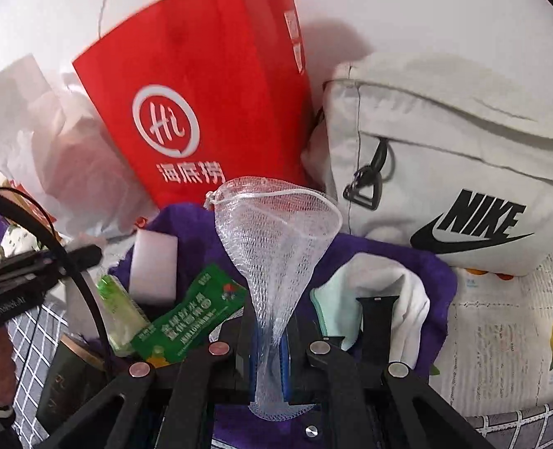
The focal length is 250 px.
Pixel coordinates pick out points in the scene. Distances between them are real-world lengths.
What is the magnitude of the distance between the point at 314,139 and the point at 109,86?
0.232 m

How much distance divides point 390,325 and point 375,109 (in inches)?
6.70

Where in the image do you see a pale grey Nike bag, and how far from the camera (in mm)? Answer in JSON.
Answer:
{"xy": [463, 175], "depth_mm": 167}

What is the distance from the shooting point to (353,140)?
213mm

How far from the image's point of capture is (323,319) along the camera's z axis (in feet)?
0.688

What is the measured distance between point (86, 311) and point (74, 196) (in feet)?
0.660

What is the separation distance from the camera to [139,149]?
0.866 feet

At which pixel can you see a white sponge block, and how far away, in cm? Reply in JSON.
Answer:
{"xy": [154, 267], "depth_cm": 24.7}

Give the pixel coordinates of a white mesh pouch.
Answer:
(273, 243)

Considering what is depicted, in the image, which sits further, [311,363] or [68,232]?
[68,232]

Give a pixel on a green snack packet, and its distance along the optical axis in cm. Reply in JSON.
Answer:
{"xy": [194, 316], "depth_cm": 22.5}

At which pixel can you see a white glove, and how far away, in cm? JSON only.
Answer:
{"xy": [398, 283], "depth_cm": 16.4}

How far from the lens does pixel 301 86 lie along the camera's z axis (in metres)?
0.229

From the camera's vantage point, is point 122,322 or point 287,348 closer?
point 287,348

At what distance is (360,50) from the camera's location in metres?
0.244

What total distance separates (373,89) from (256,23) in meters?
0.106

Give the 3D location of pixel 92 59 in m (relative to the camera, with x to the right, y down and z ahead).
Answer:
(-0.191, -0.179, 0.172)

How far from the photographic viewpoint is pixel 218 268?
0.265 meters

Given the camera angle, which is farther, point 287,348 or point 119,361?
point 119,361

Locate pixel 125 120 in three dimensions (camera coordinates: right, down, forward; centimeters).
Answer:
(-16.8, -12.0, 23.2)

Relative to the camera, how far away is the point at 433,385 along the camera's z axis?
16.0 centimetres

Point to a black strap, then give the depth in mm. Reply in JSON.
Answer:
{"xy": [377, 319], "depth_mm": 168}

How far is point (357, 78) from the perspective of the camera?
17.7 cm
